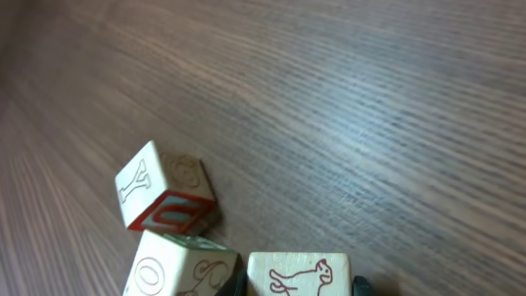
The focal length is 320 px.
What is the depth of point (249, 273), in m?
0.087
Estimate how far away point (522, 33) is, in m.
0.105
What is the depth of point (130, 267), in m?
0.177
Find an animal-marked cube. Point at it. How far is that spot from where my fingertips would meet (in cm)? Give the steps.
Where the fingertips would meet: at (300, 292), depth ≈ 9.5 cm
Animal-marked cube: at (168, 205), depth ≈ 13.8 cm
Ahead = object depth − fingertip depth = 13.8 − 9.5 = 4.3 cm
Right of the fingertips ≈ -5.8 cm
Down from the fingertips ≈ -2.2 cm
Distance = √(ahead² + right² + down²) = √(4.3² + (-5.8)² + (-2.2)²) = 7.5 cm
